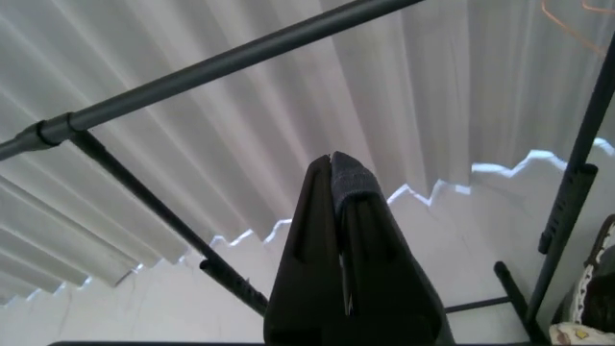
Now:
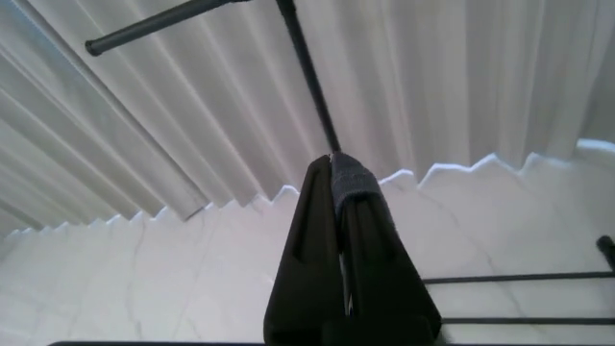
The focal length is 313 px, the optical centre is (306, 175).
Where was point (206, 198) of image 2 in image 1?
[134, 260]
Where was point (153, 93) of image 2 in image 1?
[48, 170]
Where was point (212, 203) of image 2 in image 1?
[142, 264]
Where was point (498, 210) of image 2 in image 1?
[412, 243]
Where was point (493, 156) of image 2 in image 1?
[406, 187]
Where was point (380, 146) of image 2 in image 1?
[297, 192]
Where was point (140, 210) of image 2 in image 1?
[64, 282]
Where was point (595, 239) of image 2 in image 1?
[493, 265]
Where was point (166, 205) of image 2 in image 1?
[90, 274]
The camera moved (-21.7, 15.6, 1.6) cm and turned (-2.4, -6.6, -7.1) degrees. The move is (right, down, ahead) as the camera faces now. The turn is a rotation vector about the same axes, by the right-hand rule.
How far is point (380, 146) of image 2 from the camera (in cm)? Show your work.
Same point in image 1: (297, 192)
Lens distortion: small
Without the rotation = (297, 192) rotated by (2.4, 6.6, 7.1) degrees = (332, 180)
Disparity in x = 332 - 380 = -48 px
Pixels from centre = 332 - 306 = 26 px
Depth = (focal length * move right - pixels from centre * move ahead) / disparity = (313 * (-21.7) - 26 * 1.6) / (-48) = (-6792.1 - 41.6) / (-48) = -6833.7 / (-48) = 142.4 cm
